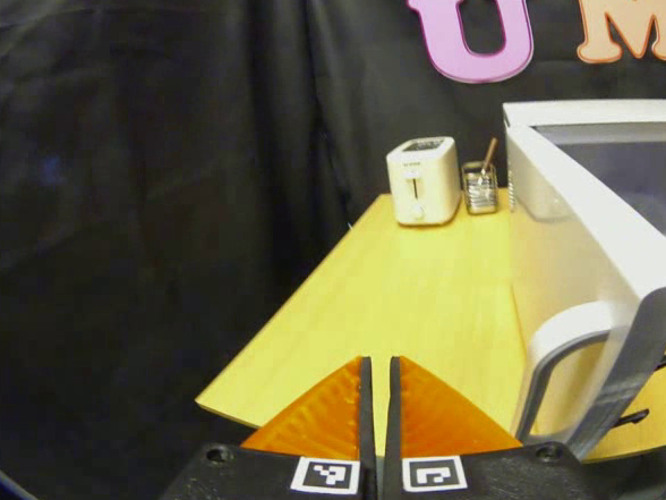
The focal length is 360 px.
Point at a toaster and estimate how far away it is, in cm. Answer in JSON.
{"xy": [424, 180], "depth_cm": 66.4}
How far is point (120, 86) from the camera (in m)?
0.439
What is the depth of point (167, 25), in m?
0.496
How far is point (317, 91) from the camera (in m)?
0.902
